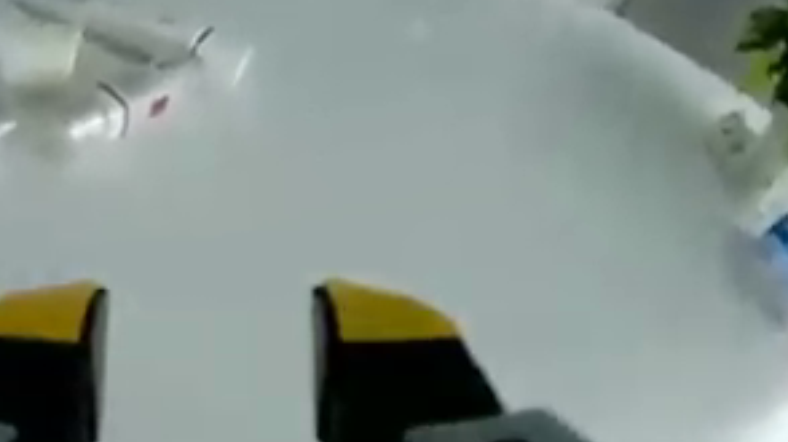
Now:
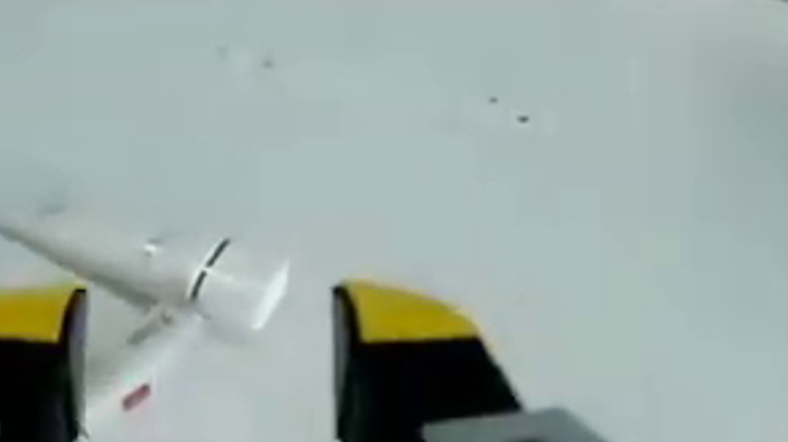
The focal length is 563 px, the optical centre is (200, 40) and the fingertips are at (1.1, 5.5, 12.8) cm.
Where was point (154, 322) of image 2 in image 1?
[151, 68]
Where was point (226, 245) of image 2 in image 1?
[211, 31]
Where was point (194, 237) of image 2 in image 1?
[186, 22]
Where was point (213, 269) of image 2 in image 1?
[202, 42]
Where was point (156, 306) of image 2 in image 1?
[155, 58]
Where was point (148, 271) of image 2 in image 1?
[154, 34]
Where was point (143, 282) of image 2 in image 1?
[148, 42]
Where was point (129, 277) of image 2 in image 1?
[136, 39]
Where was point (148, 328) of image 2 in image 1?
[146, 71]
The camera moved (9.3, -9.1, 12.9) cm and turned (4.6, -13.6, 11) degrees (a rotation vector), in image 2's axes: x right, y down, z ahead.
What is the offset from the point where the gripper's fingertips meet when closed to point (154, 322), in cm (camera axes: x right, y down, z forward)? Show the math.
Match in image 1: (151, 68)
Lens distortion: too large to triangulate
Depth by eye ≈ 23.6 cm
Right of the camera ≈ -2.1 cm
Down from the camera ≈ 13.1 cm
Offset = (right, down, depth) − fingertips = (-2.1, 13.1, 23.6) − (1.1, 5.5, 12.8) = (-3.2, 7.6, 10.8) cm
If I closed now, would that point be between the fingertips? no
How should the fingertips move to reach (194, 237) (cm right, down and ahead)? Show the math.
Match in image 1: (186, 22)
Lens distortion: small
With the camera's turn undone = (186, 22) rotated by (-4.6, 13.6, -11) degrees = (322, 57)
Disparity in y = 57 − 237 = -180 px
Pixels from centre = 57 − 40 = 17 px
Depth = (focal length × move down − pixels from centre × move ahead) / disparity = (563 × (-9.1) − 17 × 12.9) / (-180) = (-5123.3 − 219.3) / (-180) = -5342.6 / (-180) = 29.7 cm
Right of the camera ≈ -0.3 cm
Down from the camera ≈ 10.9 cm
Offset = (right, down, depth) − fingertips = (-0.3, 10.9, 29.7) − (1.1, 5.5, 12.8) = (-1.4, 5.4, 16.9) cm
If I closed now, would that point be between the fingertips? no
